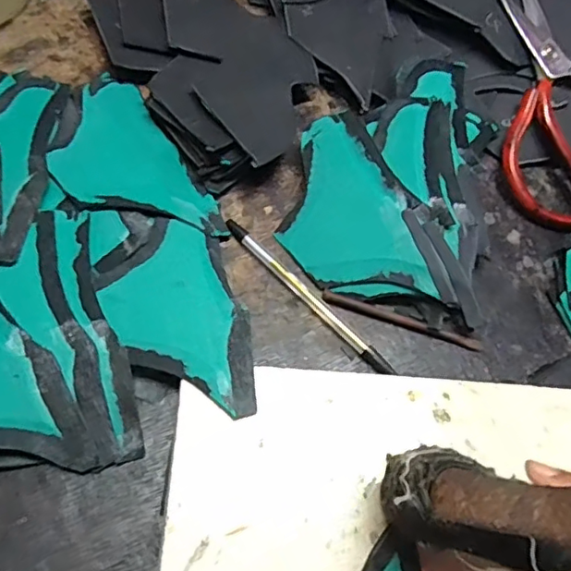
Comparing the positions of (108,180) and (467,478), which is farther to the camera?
(108,180)

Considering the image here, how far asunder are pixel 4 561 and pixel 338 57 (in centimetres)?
36.6

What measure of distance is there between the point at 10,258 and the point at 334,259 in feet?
0.603

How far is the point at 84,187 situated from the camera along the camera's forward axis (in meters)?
0.344

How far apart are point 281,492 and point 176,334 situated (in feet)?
0.317

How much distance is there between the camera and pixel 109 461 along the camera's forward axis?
28.5 centimetres

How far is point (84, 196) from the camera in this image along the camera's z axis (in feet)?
1.118

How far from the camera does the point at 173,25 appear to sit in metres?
0.389

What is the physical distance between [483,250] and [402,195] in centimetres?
6.4

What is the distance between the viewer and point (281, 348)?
0.328 meters

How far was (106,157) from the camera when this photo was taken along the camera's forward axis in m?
0.360

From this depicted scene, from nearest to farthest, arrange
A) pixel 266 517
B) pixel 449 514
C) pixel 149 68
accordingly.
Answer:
1. pixel 449 514
2. pixel 266 517
3. pixel 149 68

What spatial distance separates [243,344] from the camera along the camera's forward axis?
301 mm

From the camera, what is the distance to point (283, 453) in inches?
11.02

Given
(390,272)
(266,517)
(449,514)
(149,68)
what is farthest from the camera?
(149,68)

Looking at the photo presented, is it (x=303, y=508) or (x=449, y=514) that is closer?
(x=449, y=514)

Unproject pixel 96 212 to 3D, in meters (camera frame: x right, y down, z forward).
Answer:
(-0.113, -0.044, 0.339)

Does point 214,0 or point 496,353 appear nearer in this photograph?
point 496,353

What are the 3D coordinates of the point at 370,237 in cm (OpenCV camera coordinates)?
(5.2, -2.9, 34.5)

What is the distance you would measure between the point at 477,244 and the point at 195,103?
20.1cm

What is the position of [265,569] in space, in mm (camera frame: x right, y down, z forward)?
(-9, 128, 255)

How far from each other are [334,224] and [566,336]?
16.0 cm

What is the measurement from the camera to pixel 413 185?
0.352 metres
